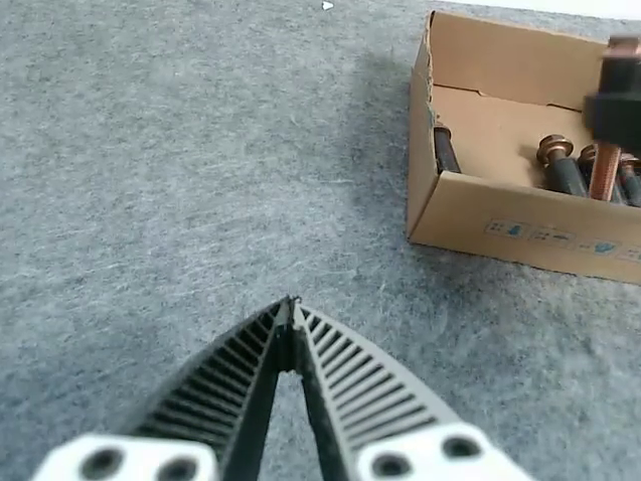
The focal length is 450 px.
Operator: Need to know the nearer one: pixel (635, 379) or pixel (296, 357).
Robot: pixel (296, 357)
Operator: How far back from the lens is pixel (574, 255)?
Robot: 23cm
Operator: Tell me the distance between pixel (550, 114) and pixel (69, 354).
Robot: 32cm
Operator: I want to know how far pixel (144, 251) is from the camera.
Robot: 22cm
